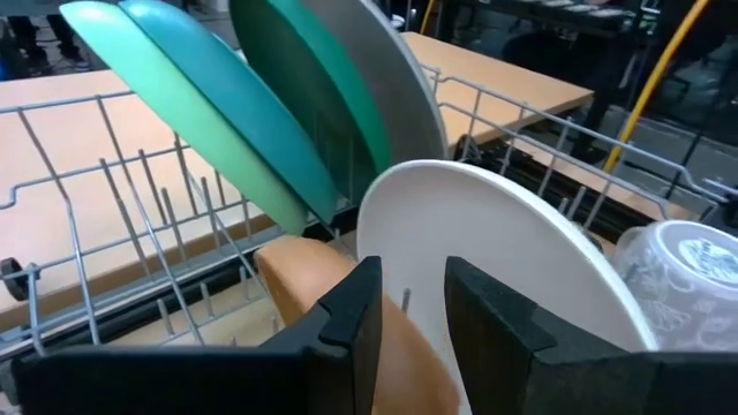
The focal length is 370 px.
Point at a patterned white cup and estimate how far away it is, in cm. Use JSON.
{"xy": [675, 258], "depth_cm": 25.1}
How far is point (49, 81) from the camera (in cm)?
84.0
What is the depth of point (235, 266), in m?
0.394
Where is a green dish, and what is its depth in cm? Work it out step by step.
Location: (108, 30)
Opposite edges: (172, 127), (203, 98)
Size in the image = √((203 − 172)² + (127 − 98)²) = 42 px
Actual size ≈ 2.6 cm
Depth = focal length × actual size ÷ size in the image = 370 × 2.6 ÷ 42 = 22.9 cm
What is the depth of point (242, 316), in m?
0.369
